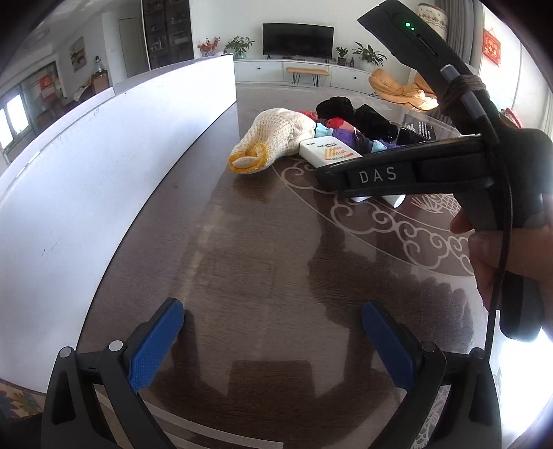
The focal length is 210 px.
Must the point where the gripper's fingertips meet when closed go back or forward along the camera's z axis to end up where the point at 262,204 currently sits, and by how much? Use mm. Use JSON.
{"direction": "forward", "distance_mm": 37}

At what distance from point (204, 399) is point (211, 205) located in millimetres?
140

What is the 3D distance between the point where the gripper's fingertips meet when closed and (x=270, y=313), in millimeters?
16

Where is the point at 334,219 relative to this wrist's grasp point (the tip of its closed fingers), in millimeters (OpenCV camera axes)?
(49, -51, 28)

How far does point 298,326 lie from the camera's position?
111 mm

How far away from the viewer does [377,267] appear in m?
0.132

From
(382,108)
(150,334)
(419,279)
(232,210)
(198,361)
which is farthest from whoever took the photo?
(382,108)

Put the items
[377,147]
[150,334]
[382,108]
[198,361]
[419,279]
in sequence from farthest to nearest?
[382,108] > [377,147] > [419,279] > [198,361] > [150,334]

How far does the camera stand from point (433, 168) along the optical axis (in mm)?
70

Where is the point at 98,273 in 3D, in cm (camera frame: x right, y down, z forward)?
(-13.1, 2.6, 12.2)

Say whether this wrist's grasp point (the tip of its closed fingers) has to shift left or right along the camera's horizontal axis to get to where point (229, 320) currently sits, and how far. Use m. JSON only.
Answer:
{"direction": "left", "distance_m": 0.023}

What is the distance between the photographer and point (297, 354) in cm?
10.1

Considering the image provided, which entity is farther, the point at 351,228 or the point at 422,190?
the point at 351,228

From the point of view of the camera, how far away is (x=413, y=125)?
0.225 m

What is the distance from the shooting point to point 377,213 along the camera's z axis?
162mm

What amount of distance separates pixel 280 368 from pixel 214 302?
0.176 ft

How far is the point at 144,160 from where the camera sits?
159 millimetres

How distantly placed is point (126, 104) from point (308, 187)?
175mm

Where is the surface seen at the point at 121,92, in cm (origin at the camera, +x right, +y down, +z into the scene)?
(-11.7, -11.6, 10.5)

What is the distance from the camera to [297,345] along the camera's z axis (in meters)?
0.104

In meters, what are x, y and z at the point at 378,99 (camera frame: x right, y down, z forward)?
(0.290, -0.379, 0.428)

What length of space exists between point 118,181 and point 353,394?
215 mm

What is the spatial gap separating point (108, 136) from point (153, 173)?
68 mm

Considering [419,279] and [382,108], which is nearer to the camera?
[419,279]

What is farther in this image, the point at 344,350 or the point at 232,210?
the point at 232,210

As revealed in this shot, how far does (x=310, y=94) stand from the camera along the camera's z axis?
1.287ft

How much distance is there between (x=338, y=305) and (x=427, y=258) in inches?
3.48
